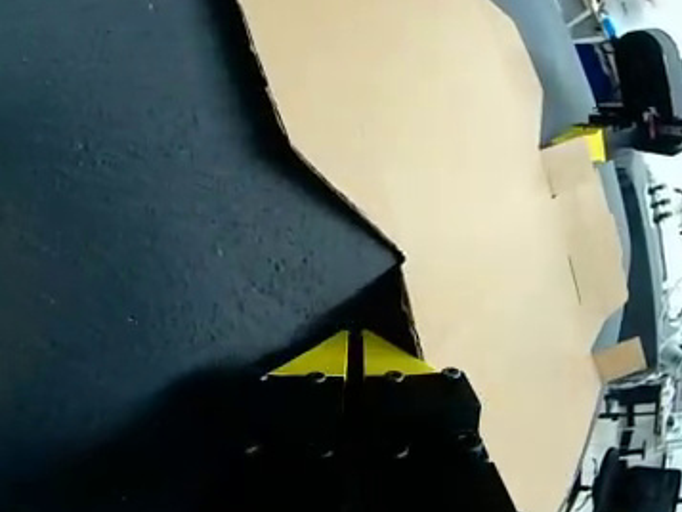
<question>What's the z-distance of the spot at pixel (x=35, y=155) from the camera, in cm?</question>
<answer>6.1 cm.</answer>
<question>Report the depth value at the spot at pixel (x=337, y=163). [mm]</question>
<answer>110 mm from the camera.</answer>
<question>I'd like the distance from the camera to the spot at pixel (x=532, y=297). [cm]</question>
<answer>Looks like 20.3 cm.</answer>
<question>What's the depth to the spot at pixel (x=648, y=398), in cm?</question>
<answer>296.8 cm, roughly.</answer>
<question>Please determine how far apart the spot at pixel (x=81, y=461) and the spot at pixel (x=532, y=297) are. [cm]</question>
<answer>The distance is about 21.0 cm.</answer>
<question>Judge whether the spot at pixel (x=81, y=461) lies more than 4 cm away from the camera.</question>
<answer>yes</answer>
